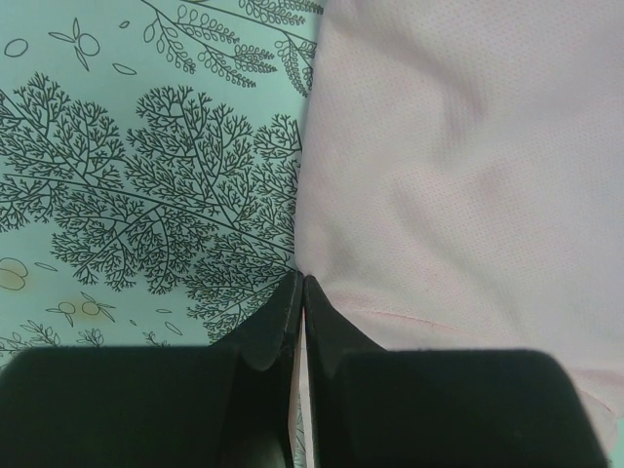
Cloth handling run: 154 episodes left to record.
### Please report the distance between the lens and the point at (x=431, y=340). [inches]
around 7 inches

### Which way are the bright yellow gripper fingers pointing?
They're black, and point up the image.

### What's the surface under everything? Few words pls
Pale green surface with dark botanical print

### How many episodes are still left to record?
There are 154 episodes left to record.

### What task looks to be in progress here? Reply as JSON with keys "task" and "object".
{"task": "gripping or handling fabric by its edge", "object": "pale pink cloth"}

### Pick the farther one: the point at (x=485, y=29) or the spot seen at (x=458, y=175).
the spot seen at (x=458, y=175)

